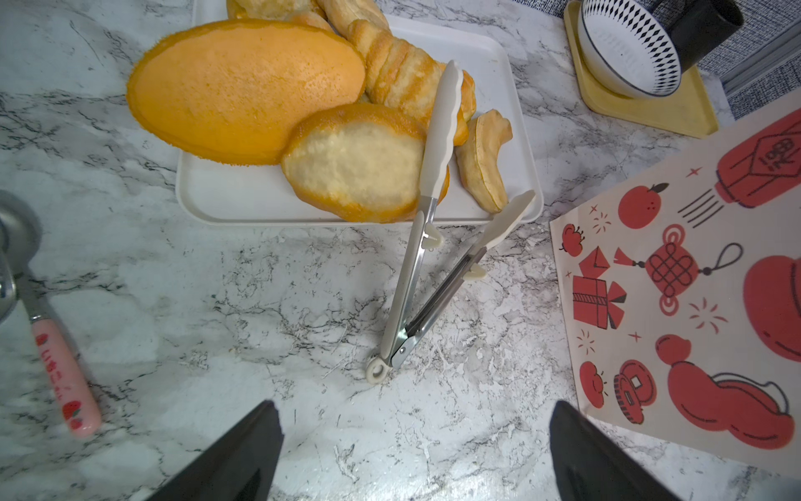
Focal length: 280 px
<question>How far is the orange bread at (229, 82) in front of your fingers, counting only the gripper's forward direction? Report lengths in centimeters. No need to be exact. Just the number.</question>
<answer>18</answer>
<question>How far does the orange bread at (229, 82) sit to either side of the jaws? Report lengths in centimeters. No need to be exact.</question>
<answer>left by 14</answer>
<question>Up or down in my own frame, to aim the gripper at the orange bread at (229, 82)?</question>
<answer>up</answer>
